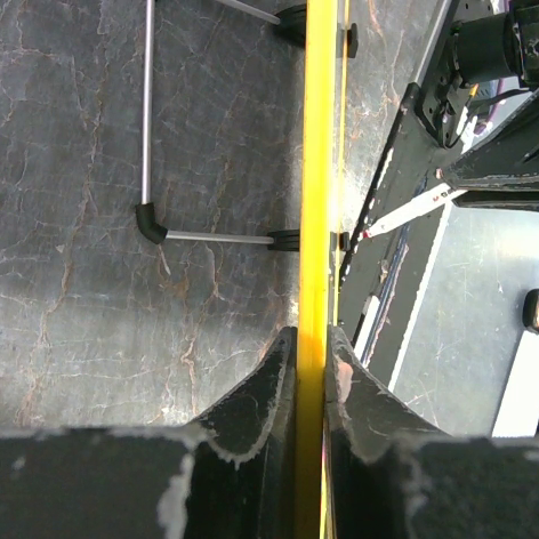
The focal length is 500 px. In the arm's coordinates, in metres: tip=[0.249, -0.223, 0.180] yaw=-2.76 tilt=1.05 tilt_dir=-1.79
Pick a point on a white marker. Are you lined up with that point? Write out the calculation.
White marker: pixel (441, 194)
Spot straight below the gripper: (90, 292)
Offset right in the image: about 0.126 m
Offset up in the image: about 0.051 m
Image right, in the arm's axes = (cos(yaw), sin(yaw)) = (cos(-2.76), sin(-2.76)) = (-0.928, -0.372)
Image up, in the arm's axes = (-sin(yaw), cos(yaw)) = (0.372, -0.928)
Move = offset right * image right + offset up * image up = 0.126 * (-0.928, -0.372) + 0.051 * (0.372, -0.928) = (-0.098, -0.094) m
Goal = tip + move = (0.249, -0.223) + (-0.098, -0.094) = (0.151, -0.317) m
Length of the move = sqrt((-0.098)^2 + (-0.094)^2) = 0.136 m
Lined up (within 0.02 m)? 0.136 >= 0.02, so no
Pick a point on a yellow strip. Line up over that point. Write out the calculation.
Yellow strip: pixel (320, 29)
Spot straight below the gripper: (90, 292)
Offset right in the image: about -0.030 m (as if seen from straight overhead; perspective puts the point's pixel right of the landing spot)
Offset up in the image: about 0.071 m
Image right, in the arm's axes = (cos(yaw), sin(yaw)) = (cos(-2.76), sin(-2.76)) = (-0.928, -0.372)
Image up, in the arm's axes = (-sin(yaw), cos(yaw)) = (0.372, -0.928)
Move = offset right * image right + offset up * image up = -0.030 * (-0.928, -0.372) + 0.071 * (0.372, -0.928) = (0.054, -0.055) m
Goal = tip + move = (0.249, -0.223) + (0.054, -0.055) = (0.303, -0.278) m
Length of the move = sqrt(0.054^2 + (-0.055)^2) = 0.077 m
Lined up to begin with (within 0.02 m)? 0.077 >= 0.02, so no
